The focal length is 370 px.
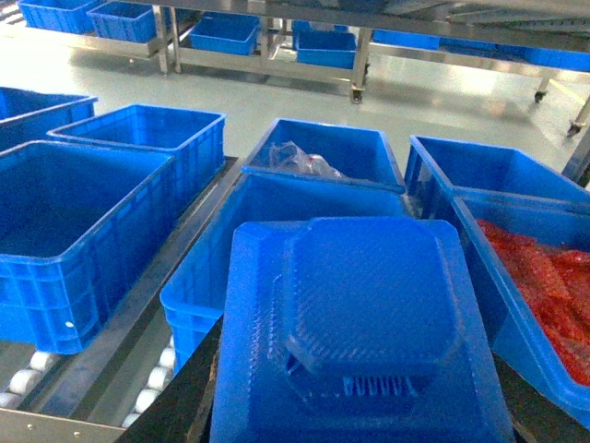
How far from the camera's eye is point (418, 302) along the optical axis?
0.212 ft

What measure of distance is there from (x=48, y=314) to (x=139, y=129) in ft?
2.861

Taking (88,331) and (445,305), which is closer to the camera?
(445,305)

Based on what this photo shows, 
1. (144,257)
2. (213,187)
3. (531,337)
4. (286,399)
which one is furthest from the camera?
(213,187)

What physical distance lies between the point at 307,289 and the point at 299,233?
1.1 cm

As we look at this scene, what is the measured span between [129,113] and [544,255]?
116.5 centimetres

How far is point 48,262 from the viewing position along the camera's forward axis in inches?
17.43

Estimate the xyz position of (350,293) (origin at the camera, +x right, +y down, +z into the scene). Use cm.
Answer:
(0.8, 1.1, 6.4)

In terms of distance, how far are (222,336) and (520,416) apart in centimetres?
5.2

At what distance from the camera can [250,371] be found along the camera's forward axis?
0.201 ft

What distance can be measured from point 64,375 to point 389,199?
612 mm

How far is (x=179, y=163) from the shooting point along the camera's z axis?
0.859m

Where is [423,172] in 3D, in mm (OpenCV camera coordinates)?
(316, -155, 984)

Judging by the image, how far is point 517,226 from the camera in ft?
2.513

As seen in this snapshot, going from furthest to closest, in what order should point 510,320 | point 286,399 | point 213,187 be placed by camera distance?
1. point 213,187
2. point 510,320
3. point 286,399

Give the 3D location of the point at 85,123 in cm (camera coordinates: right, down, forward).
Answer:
(-57.0, -28.1, 96.7)

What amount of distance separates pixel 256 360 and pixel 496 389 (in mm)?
41

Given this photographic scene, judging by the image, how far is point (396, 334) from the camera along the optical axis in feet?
0.200

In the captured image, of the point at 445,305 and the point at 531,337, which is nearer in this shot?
the point at 445,305

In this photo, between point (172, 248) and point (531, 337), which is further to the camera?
point (172, 248)

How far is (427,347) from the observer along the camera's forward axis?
6.1 centimetres

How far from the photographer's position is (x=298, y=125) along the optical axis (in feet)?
3.816

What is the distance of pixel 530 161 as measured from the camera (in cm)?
106.3
